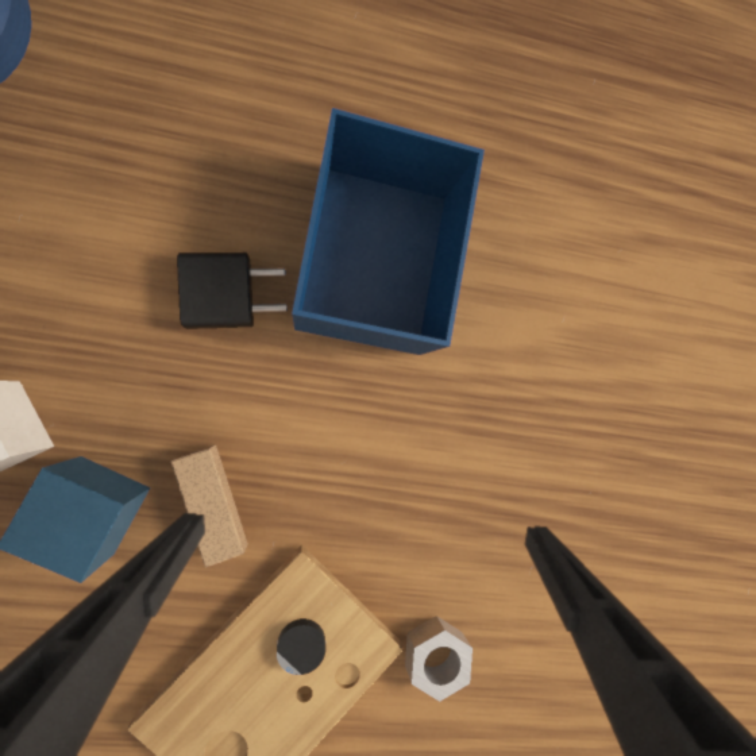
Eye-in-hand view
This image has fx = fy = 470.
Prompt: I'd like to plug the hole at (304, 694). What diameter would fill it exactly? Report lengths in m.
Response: About 0.009 metres

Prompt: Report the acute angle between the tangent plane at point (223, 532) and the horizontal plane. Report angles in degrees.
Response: About 0°

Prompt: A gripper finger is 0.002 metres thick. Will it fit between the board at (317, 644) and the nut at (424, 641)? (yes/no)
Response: Yes

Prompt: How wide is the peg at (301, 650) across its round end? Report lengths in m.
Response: About 0.025 metres

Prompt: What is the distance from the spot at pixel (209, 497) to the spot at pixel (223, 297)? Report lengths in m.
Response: About 0.100 metres

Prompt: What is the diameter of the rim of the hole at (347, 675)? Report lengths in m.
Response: About 0.013 metres

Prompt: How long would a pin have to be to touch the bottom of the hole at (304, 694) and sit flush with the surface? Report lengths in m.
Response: About 0.007 metres

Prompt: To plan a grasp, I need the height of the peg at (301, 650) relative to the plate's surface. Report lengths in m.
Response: About 0.007 metres

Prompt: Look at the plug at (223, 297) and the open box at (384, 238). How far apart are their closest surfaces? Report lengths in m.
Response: About 0.005 metres

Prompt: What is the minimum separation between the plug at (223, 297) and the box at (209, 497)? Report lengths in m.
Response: About 0.061 metres

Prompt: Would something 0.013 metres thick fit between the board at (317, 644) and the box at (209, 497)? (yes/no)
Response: Yes

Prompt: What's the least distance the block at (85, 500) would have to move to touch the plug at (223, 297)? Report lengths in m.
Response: About 0.082 metres

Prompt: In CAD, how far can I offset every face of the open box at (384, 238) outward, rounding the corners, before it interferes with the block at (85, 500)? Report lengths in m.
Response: About 0.111 metres

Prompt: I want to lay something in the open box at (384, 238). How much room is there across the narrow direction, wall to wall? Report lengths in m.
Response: About 0.067 metres

